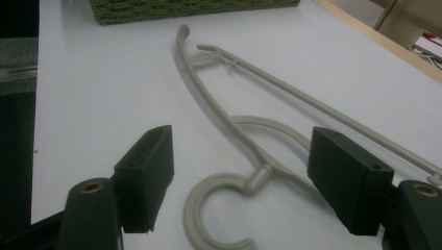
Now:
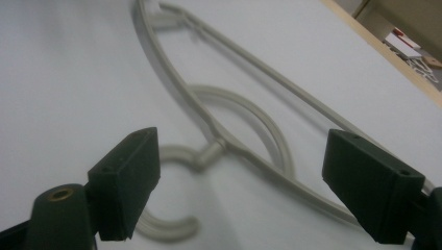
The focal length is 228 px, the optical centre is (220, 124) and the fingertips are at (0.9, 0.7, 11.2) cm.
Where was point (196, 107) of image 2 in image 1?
[240, 136]
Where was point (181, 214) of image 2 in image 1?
[238, 236]
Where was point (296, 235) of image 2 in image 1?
out of view
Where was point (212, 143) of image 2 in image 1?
[258, 169]
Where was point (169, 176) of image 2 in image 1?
[223, 202]
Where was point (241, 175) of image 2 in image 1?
[289, 198]
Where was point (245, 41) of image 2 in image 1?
[277, 70]
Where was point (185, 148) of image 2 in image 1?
[234, 175]
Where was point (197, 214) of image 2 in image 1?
[253, 236]
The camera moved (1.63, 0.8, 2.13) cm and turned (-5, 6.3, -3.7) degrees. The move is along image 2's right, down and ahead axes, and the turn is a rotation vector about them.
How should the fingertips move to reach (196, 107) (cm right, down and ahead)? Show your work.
Match in image 1: (240, 136)
Lens distortion: small
Corrected for the turn = (240, 136) rotated by (5, -6.3, 3.7) degrees = (215, 117)
Parallax in x = 215 - 196 = 19 px
Pixels from centre = 215 - 220 = -5 px
Depth = (focal length * move right - pixels from centre * move ahead) / parallax = (228 * 1.63 - (-5) * 2.13) / 19 = (371.64 - (-10.65)) / 19 = 382.29 / 19 = 20.1 cm
Right of the camera = (x - centre x) * depth / focal length = (196 - 220) * 20.1 / 228 = -2.1 cm
Down from the camera = (y - centre y) * depth / focal length = (107 - 124) * 20.1 / 228 = -1.5 cm
From the fingertips = (right, down, depth) - fingertips = (-2.1, -1.5, 20.1) - (0.9, 0.7, 11.2) = (-3.0, -2.2, 8.9) cm
If I closed now, would that point be between the fingertips? no
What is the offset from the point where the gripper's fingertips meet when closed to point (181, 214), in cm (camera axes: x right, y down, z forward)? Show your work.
Match in image 1: (238, 236)
Lens distortion: small
Corrected for the turn = (238, 236) rotated by (5, -6.3, 3.7) degrees = (206, 212)
Parallax in x = 206 - 181 = 25 px
Pixels from centre = 206 - 220 = -14 px
Depth = (focal length * move right - pixels from centre * move ahead) / parallax = (228 * 1.63 - (-14) * 2.13) / 25 = (371.64 - (-29.82)) / 25 = 401.46 / 25 = 16.1 cm
Right of the camera = (x - centre x) * depth / focal length = (181 - 220) * 16.1 / 228 = -2.8 cm
Down from the camera = (y - centre y) * depth / focal length = (214 - 124) * 16.1 / 228 = 6.4 cm
From the fingertips = (right, down, depth) - fingertips = (-2.8, 6.4, 16.1) - (0.9, 0.7, 11.2) = (-3.7, 5.7, 4.9) cm
If I closed now, would that point be between the fingertips? no
